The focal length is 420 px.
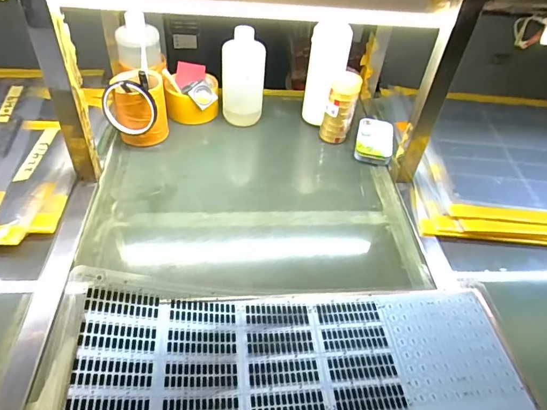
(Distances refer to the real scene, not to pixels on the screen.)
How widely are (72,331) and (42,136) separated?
0.407 meters

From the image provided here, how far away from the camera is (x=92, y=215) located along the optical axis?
0.589 m

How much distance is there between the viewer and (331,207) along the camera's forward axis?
0.640 metres

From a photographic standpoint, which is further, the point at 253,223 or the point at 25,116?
the point at 25,116

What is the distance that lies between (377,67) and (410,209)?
308mm

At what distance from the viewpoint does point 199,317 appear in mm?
470

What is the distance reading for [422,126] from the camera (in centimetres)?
62.1

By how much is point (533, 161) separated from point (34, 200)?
0.969 m

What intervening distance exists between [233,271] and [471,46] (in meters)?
1.306

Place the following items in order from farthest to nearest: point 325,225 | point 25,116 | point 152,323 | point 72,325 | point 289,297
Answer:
point 25,116
point 325,225
point 289,297
point 152,323
point 72,325

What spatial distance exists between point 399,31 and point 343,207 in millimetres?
335

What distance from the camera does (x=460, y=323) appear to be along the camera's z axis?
0.512m

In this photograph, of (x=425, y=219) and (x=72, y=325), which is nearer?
(x=72, y=325)

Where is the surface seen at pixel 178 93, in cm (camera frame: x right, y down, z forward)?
(-16.3, -19.2, 71.7)

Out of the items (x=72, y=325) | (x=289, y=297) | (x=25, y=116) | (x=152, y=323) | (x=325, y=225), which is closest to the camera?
(x=72, y=325)

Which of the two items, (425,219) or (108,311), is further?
(425,219)

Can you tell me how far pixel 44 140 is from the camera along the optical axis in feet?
2.203

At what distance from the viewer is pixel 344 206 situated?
643mm

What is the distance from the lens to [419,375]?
0.465 meters

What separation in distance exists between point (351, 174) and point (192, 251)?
0.299 metres

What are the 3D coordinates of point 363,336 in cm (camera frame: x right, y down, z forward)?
(10.6, 15.4, 49.5)

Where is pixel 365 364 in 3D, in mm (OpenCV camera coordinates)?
(103, 178, 472)

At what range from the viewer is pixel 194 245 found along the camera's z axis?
0.571 m
